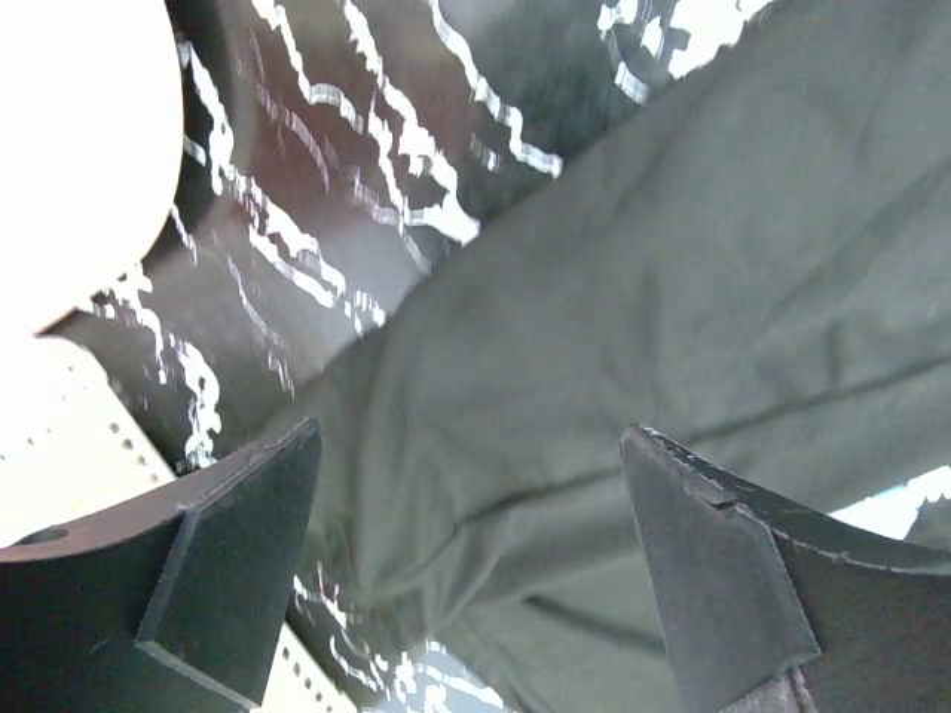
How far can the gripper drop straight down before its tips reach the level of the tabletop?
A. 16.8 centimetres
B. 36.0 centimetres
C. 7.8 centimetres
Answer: C.
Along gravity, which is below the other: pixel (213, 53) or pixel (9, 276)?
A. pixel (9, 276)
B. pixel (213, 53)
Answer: B.
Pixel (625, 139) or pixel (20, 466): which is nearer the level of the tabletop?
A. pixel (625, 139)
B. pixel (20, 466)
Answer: A.
